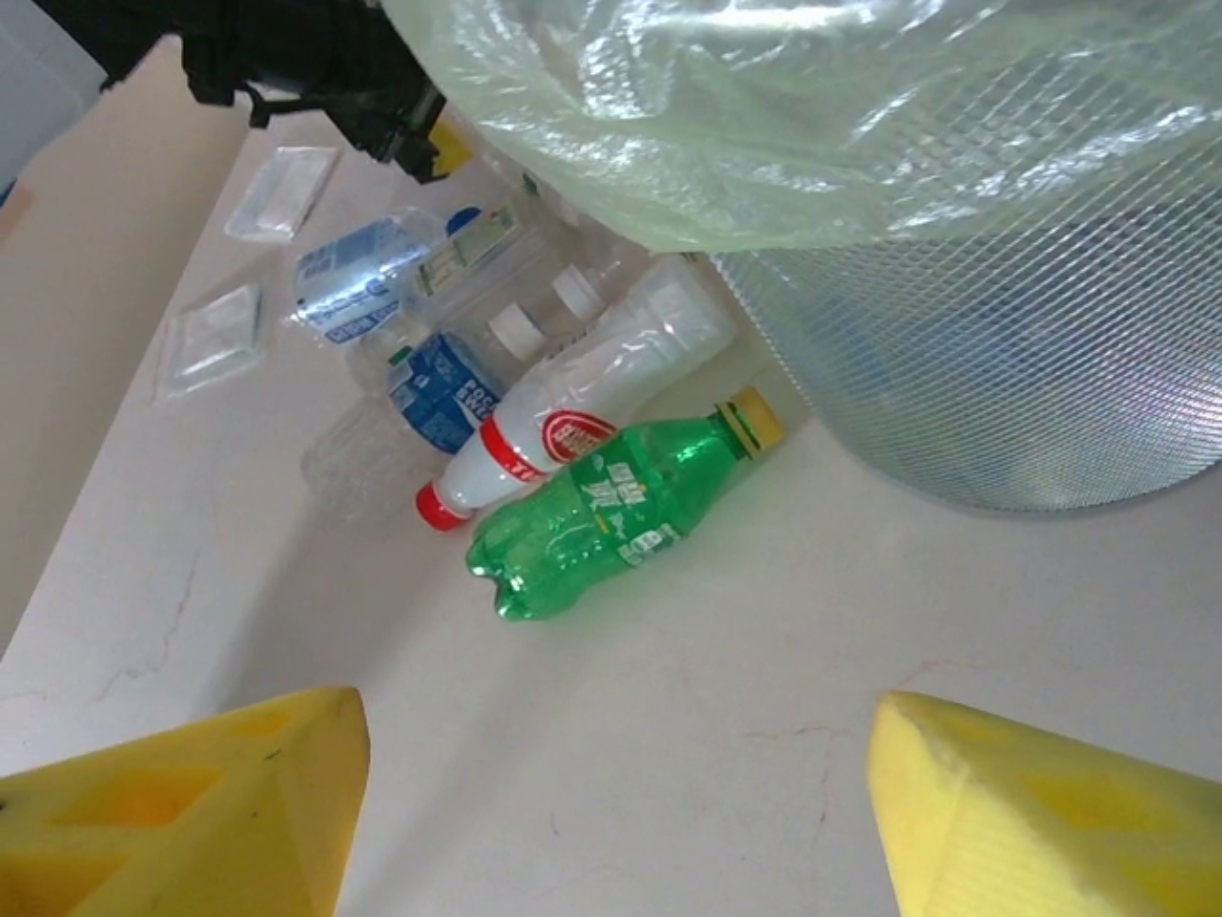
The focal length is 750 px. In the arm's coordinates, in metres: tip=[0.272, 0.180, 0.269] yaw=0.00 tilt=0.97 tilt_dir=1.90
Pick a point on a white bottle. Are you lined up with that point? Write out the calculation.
White bottle: at (669, 329)
Going straight down, the gripper lands at: (883, 781)
Offset right in the image ≈ -0.064 m
Offset up in the image ≈ 0.200 m
Image right, in the arm's axes = (cos(yaw), sin(yaw)) = (cos(0.00), sin(0.00)) = (1.000, 0.000)
Image up, in the arm's axes = (-sin(yaw), cos(yaw)) = (0.000, 1.000)
Move = offset right × image right + offset up × image up = -0.064 × (1.000, 0.000) + 0.200 × (0.000, 1.000) = (-0.064, 0.200) m
Target = tip + move = (0.272, 0.180) + (-0.064, 0.200) = (0.208, 0.380) m
Length of the move = √((-0.064)² + 0.200²) = 0.210 m
Lined up (within 0.02 m)? 0.210 ≥ 0.02, so no
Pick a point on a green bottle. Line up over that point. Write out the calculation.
Green bottle: at (634, 497)
Going straight down, the gripper lands at: (883, 781)
Offset right in the image ≈ -0.083 m
Offset up in the image ≈ 0.117 m
Image right, in the arm's axes = (cos(yaw), sin(yaw)) = (cos(0.00), sin(0.00)) = (1.000, 0.000)
Image up, in the arm's axes = (-sin(yaw), cos(yaw)) = (0.000, 1.000)
Move = offset right × image right + offset up × image up = -0.083 × (1.000, 0.000) + 0.117 × (0.000, 1.000) = (-0.083, 0.117) m
Target = tip + move = (0.272, 0.180) + (-0.083, 0.117) = (0.189, 0.297) m
Length of the move = √((-0.083)² + 0.117²) = 0.143 m
Lined up before moving (within 0.02 m)? 0.143 ≥ 0.02, so no
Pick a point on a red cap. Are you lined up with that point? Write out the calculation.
Red cap: at (430, 507)
Going straight down, the gripper lands at: (883, 781)
Offset right in the image ≈ -0.224 m
Offset up in the image ≈ 0.145 m
Image right, in the arm's axes = (cos(yaw), sin(yaw)) = (cos(0.00), sin(0.00)) = (1.000, 0.000)
Image up, in the arm's axes = (-sin(yaw), cos(yaw)) = (0.000, 1.000)
Move = offset right × image right + offset up × image up = -0.224 × (1.000, 0.000) + 0.145 × (0.000, 1.000) = (-0.224, 0.145) m
Target = tip + move = (0.272, 0.180) + (-0.224, 0.145) = (0.048, 0.325) m
Length of the move = √((-0.224)² + 0.145²) = 0.267 m
Lined up (within 0.02 m)? 0.267 ≥ 0.02, so no
